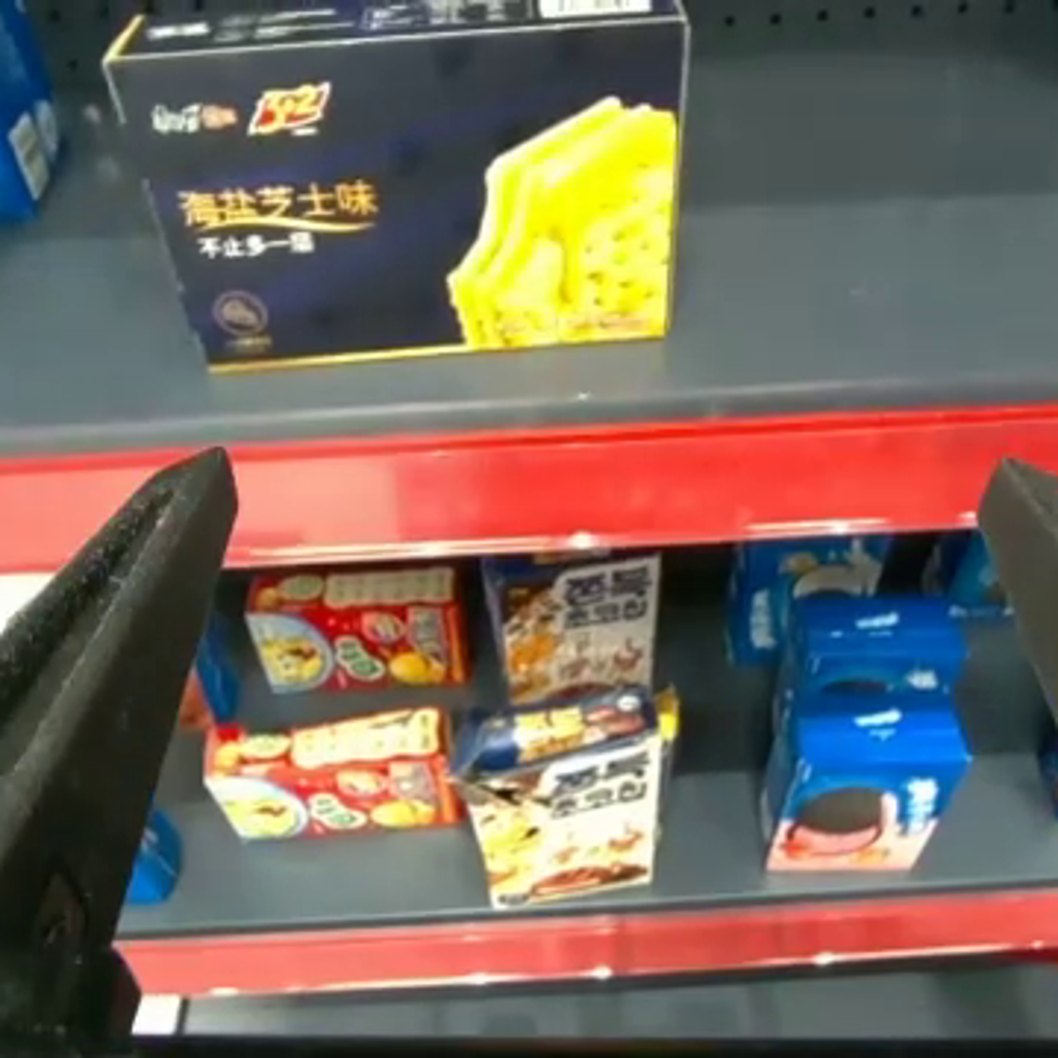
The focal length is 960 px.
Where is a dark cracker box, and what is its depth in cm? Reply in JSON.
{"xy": [430, 177], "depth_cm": 27.5}
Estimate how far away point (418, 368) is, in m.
0.31
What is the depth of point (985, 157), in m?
0.37
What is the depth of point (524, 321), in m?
0.30
